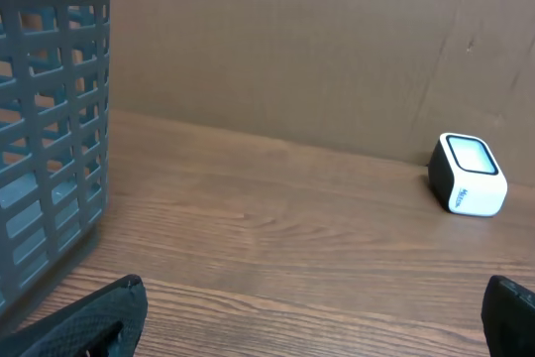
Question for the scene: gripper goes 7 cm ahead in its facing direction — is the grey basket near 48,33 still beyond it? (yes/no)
yes

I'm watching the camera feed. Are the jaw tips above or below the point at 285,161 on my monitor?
below

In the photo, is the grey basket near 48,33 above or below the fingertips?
above

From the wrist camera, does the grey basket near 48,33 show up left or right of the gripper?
left

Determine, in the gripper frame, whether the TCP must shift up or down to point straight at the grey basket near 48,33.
up

